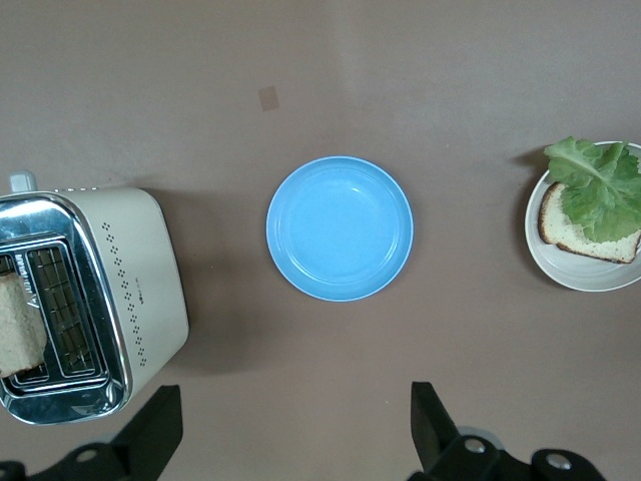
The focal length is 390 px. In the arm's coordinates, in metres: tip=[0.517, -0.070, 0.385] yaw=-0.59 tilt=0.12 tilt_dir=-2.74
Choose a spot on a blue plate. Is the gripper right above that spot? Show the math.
Blue plate: at (339, 215)
Where the gripper would land: (334, 236)
Offset right in the picture ≈ 0.006 m
Offset up in the picture ≈ 0.028 m
Picture right, in the arm's axes = (cos(yaw), sin(yaw)) = (cos(-0.59), sin(-0.59)) = (0.831, -0.556)
Picture up, in the arm's axes = (-sin(yaw), cos(yaw)) = (0.556, 0.831)
Move = offset right × picture right + offset up × picture up = 0.006 × (0.831, -0.556) + 0.028 × (0.556, 0.831) = (0.021, 0.020) m
Target = tip + move = (0.517, -0.070) + (0.021, 0.020) = (0.538, -0.050) m
Distance to move = √(0.021² + 0.020²) = 0.029 m
Lined up (within 0.02 m)? 0.029 ≥ 0.02, so no
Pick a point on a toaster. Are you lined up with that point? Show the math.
Toaster: at (90, 251)
Where the gripper would land: (334, 236)
Offset right in the picture ≈ -0.238 m
Offset up in the picture ≈ 0.018 m (measured in the arm's xy plane; from this camera angle, the point appears below the landing spot)
Picture right, in the arm's axes = (cos(yaw), sin(yaw)) = (cos(-0.59), sin(-0.59)) = (0.831, -0.556)
Picture up, in the arm's axes = (-sin(yaw), cos(yaw)) = (0.556, 0.831)
Move = offset right × picture right + offset up × picture up = -0.238 × (0.831, -0.556) + 0.018 × (0.556, 0.831) = (-0.188, 0.147) m
Target = tip + move = (0.517, -0.070) + (-0.188, 0.147) = (0.329, 0.077) m
Distance to move = √((-0.188)² + 0.147²) = 0.239 m
Lined up (within 0.02 m)? 0.239 ≥ 0.02, so no
